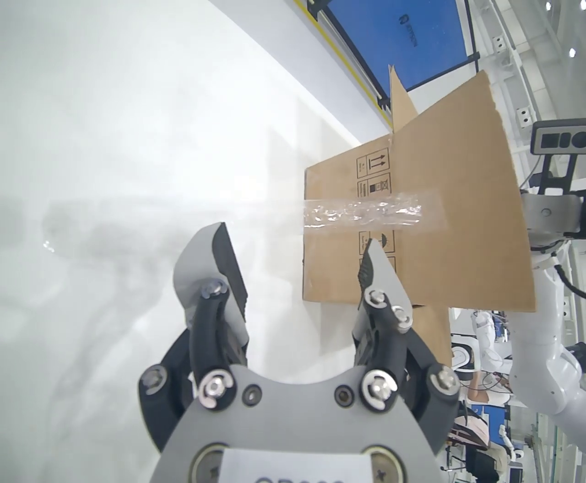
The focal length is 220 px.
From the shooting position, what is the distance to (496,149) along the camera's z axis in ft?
0.531

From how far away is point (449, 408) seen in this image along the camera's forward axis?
6.2 centimetres

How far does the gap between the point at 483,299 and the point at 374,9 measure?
8.887ft

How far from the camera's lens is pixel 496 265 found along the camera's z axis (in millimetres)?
159

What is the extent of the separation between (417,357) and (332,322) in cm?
36.1

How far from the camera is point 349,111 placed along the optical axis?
2168 millimetres

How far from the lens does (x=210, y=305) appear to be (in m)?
0.076

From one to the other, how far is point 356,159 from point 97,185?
0.310m

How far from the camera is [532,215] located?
0.207 m

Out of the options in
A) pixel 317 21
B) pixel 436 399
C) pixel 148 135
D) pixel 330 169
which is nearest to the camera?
pixel 436 399

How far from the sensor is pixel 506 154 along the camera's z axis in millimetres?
156

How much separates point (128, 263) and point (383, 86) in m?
3.343

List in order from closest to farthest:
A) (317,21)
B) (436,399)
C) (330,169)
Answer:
(436,399) < (330,169) < (317,21)

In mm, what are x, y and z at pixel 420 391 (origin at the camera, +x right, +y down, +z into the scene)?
(39, 49, 69)

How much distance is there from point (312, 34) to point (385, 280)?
244.0cm

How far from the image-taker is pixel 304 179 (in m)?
0.396

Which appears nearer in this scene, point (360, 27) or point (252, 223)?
point (252, 223)

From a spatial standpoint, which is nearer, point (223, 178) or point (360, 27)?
point (223, 178)

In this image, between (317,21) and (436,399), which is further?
(317,21)

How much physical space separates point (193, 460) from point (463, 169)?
25.0cm

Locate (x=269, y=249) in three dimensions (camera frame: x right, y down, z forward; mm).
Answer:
(-42, 11, 322)

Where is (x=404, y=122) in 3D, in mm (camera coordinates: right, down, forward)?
(159, -181, 326)

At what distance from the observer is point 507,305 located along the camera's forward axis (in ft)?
0.490
